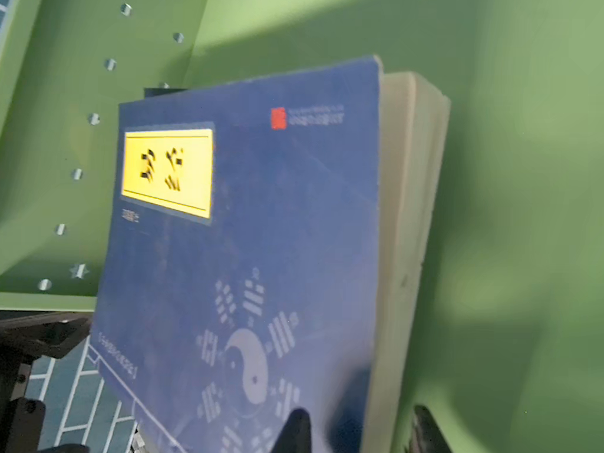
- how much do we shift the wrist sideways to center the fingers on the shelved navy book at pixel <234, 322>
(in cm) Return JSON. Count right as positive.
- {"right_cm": -3.5}
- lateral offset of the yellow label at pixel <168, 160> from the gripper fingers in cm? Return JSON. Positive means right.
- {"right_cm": -7.4}
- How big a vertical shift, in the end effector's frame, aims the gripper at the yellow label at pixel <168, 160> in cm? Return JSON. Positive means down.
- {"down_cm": -2.6}
